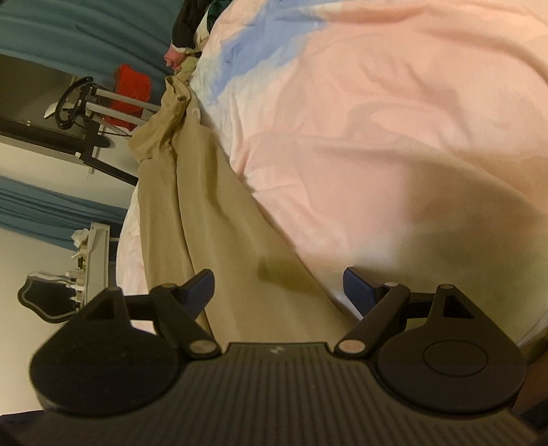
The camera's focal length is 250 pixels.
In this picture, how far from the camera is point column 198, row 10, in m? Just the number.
0.790
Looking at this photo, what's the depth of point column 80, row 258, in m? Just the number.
1.413
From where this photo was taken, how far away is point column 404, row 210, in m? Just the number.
0.125
